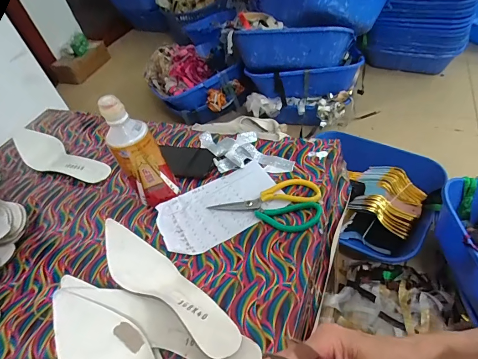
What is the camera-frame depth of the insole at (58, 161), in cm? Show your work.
Edge pixels: (13, 141), (111, 169)
Real span across the line of sight ≈ 20.7 cm
Span in pixels = sqrt((111 - 13)^2 + (169 - 141)^2) = 102 px
Focal length ≈ 330 px
Distance from the camera = focal length * real span / span in pixels = 330 * 20.7 / 102 = 67.0 cm
